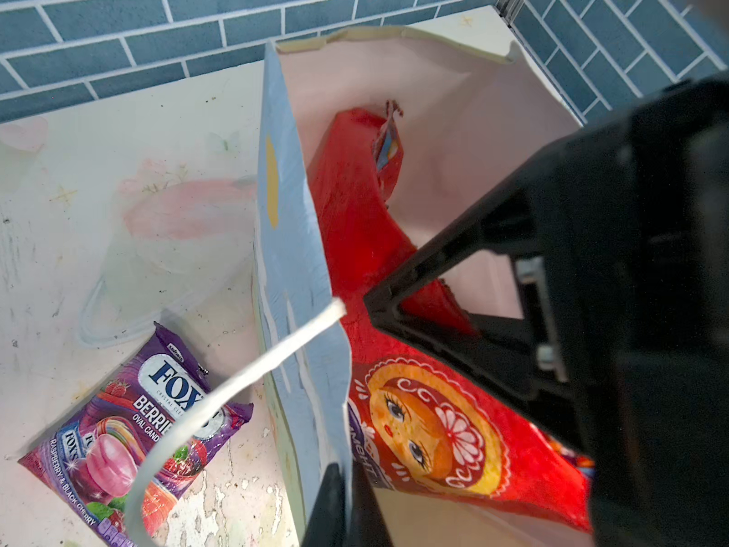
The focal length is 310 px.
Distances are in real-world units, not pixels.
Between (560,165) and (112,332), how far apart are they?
399 mm

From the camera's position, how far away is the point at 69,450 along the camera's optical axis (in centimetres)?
24.6

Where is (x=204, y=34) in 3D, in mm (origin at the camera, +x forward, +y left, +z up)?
(423, 220, 303)

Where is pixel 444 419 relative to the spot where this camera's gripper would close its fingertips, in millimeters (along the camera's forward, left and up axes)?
(38, -40, -2)

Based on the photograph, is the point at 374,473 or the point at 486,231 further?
the point at 374,473

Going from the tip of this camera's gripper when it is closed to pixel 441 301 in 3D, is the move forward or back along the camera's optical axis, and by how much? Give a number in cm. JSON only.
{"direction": "forward", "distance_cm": 2.0}

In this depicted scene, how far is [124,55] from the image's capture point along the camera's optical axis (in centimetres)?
38.9

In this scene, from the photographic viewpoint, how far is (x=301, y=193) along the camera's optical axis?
9.8cm

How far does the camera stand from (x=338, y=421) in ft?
0.283

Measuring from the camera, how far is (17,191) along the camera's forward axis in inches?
13.03

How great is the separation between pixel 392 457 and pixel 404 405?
35 mm

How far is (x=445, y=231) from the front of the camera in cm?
9.5

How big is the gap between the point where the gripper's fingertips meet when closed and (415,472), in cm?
7.4

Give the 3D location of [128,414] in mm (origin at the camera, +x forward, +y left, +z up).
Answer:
(262, 219, -122)

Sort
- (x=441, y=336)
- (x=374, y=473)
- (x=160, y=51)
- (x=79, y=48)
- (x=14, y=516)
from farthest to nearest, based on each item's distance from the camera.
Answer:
(x=160, y=51)
(x=79, y=48)
(x=14, y=516)
(x=374, y=473)
(x=441, y=336)

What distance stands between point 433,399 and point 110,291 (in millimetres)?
363

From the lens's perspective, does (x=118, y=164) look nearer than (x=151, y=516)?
No

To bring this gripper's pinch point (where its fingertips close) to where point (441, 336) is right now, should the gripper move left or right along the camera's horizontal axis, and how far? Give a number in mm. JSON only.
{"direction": "right", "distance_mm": 33}

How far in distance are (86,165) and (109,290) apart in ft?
0.517

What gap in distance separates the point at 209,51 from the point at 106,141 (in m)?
0.186

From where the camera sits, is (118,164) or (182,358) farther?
(118,164)

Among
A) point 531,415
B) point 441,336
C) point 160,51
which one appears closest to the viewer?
point 531,415

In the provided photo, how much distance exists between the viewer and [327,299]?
8.8 cm

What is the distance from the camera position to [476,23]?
626mm

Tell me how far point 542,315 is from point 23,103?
58.9 centimetres

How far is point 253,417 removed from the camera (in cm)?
31.0

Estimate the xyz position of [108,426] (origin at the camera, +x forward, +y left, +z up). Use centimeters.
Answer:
(25.6, 23.4, -13.1)
